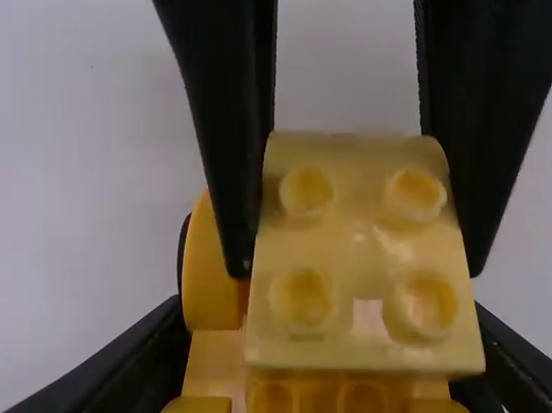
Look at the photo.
Q1. Point the gripper at the paler yellow block at (361, 285): going by the camera picture, up or down?
A1. up

Q2. Need the left-right offset of the paler yellow block at (361, 285) wrt the fingertips. (Unit: m)
A2. right 0.007 m

Q3. What is the depth value of the paler yellow block at (361, 285)? (Unit: m)
A3. 0.061 m

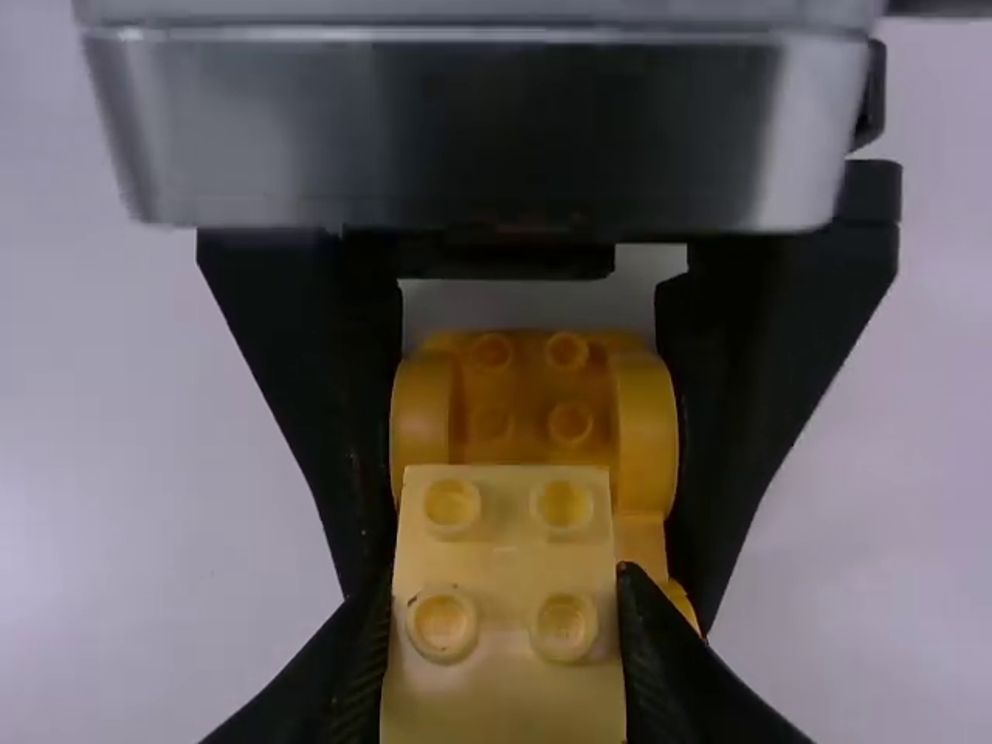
Q4. What is the depth value of the studded yellow block at (504, 647)? (Unit: m)
A4. 0.082 m

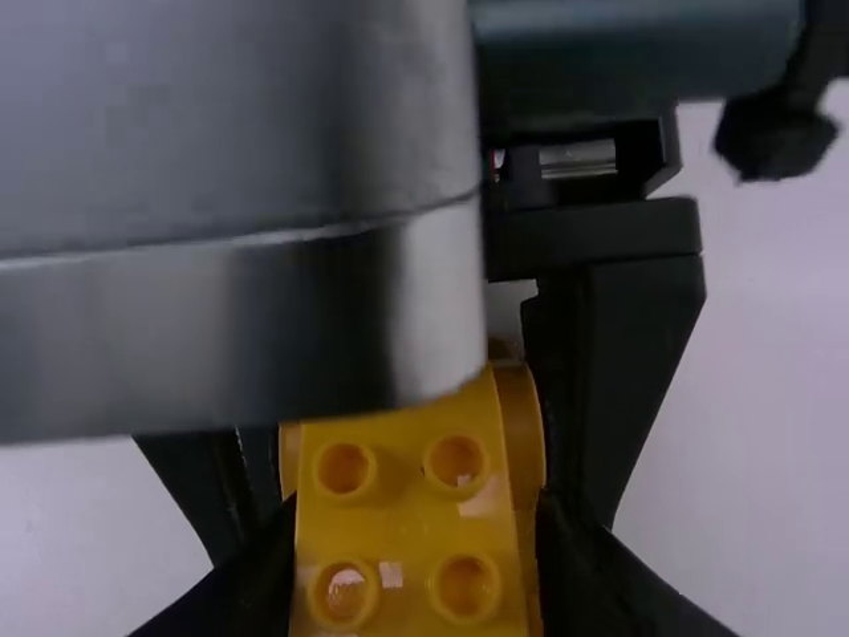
Q5. What is the depth value of the yellow studded block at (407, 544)? (Unit: m)
A5. 0.078 m

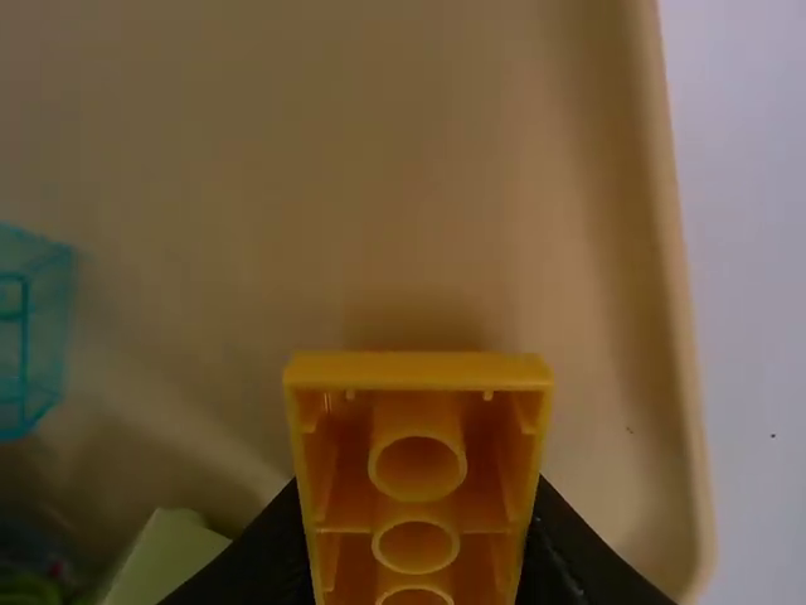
Q6. What is the depth value of the orange block? (Unit: m)
A6. 0.068 m

